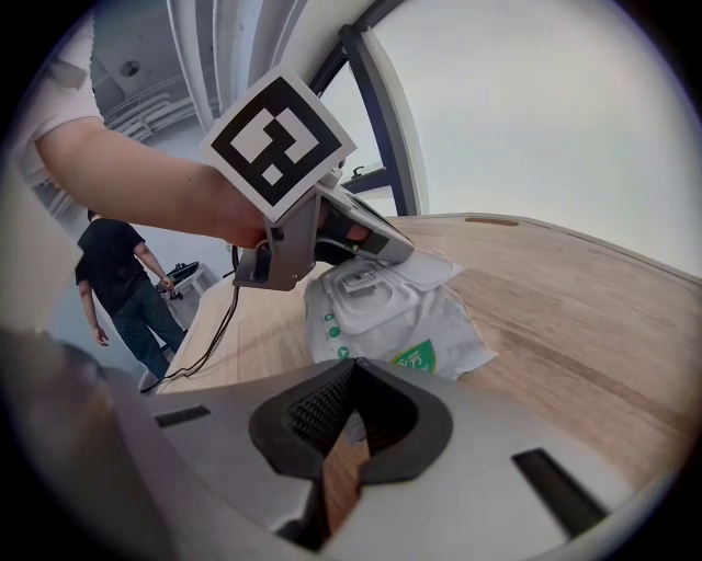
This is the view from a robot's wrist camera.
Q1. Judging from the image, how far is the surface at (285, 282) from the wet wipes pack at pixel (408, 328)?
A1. around 97 mm

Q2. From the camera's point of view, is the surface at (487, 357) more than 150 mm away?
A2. no

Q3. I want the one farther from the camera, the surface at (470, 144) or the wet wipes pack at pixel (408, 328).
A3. the surface at (470, 144)

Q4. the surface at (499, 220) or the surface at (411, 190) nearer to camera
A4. the surface at (499, 220)

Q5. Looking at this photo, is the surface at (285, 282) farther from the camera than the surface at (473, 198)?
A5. no

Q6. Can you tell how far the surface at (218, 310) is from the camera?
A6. around 322 mm

